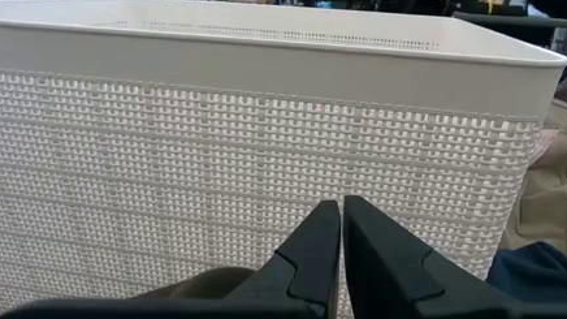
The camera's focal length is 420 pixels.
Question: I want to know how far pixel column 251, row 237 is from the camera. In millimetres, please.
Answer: 219 mm from the camera.

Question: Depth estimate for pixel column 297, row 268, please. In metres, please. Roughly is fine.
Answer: It's about 0.07 m away.

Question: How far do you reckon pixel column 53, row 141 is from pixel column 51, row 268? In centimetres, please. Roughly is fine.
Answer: Around 9 cm.

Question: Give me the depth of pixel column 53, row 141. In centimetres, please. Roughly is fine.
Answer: I'd estimate 21 cm.

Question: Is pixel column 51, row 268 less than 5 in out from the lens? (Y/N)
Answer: N.

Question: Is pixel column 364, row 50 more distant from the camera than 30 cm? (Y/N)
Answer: N.

